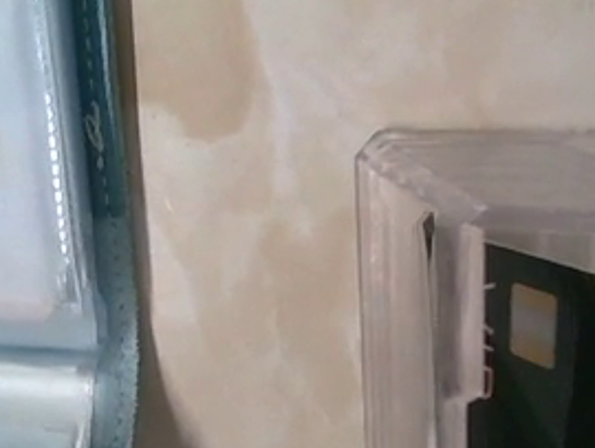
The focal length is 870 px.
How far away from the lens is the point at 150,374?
162 millimetres

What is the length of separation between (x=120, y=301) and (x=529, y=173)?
2.89 inches

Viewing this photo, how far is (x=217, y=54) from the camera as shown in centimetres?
14.5

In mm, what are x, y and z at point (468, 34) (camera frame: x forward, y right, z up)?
(136, 27, 29)

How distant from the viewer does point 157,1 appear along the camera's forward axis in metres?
0.144

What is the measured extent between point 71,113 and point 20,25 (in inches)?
0.55

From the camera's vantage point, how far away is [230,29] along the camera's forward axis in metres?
0.143

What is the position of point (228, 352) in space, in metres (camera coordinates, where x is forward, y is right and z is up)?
(0.158, -0.012, -0.023)

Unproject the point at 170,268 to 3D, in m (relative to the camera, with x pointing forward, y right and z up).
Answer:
(0.155, -0.021, -0.008)

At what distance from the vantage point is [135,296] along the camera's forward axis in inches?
6.17

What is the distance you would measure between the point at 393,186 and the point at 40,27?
5.7cm

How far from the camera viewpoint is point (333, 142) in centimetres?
14.5

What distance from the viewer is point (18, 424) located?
154 millimetres

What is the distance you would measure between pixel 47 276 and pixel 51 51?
0.115 ft

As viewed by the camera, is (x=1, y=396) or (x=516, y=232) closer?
(x=516, y=232)

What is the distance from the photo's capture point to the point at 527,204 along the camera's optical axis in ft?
0.417

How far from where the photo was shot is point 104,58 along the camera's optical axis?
14.4 cm

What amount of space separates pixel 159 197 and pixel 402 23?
0.050 meters

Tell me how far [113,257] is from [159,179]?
0.61 inches
